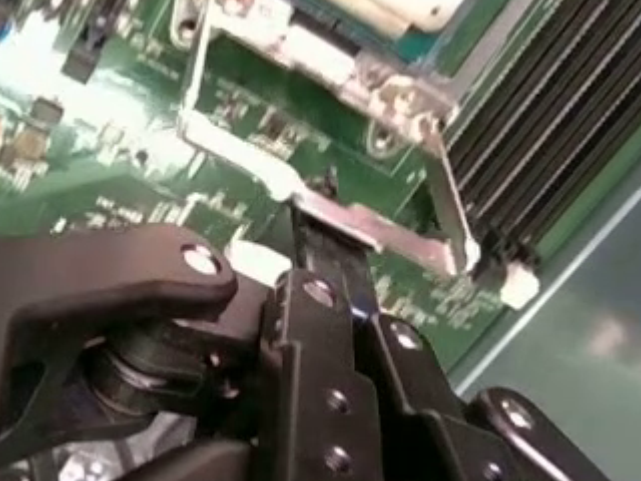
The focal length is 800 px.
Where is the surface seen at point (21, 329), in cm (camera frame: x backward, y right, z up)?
(-8.4, -3.3, -1.0)

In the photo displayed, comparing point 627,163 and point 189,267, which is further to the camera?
point 627,163

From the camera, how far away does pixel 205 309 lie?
0.111m

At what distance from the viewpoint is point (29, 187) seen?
20.0 cm

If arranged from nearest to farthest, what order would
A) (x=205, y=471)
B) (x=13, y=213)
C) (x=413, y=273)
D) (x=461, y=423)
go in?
(x=205, y=471), (x=461, y=423), (x=13, y=213), (x=413, y=273)

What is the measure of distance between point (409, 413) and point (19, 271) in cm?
5.5

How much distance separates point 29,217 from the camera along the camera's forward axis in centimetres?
20.4

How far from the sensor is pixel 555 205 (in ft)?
0.713

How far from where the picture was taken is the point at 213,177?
20.5cm

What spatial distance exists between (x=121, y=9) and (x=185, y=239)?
0.280ft

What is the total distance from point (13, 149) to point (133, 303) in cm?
11.2

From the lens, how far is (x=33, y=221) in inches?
8.07

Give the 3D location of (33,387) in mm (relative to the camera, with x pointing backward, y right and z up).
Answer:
(-97, -36, -19)

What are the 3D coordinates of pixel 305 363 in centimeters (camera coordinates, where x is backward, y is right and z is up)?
(-10.1, -0.2, -1.6)

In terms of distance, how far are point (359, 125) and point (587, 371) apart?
0.084 metres

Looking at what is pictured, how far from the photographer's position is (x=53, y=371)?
99 millimetres

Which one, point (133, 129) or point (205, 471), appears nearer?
point (205, 471)

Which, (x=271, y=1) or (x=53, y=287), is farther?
(x=271, y=1)

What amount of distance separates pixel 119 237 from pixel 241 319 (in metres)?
0.022

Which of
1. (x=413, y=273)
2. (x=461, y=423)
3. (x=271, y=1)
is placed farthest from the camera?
(x=413, y=273)

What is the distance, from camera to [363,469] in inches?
3.39

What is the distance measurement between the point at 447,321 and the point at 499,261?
34 mm

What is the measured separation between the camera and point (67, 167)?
199 millimetres
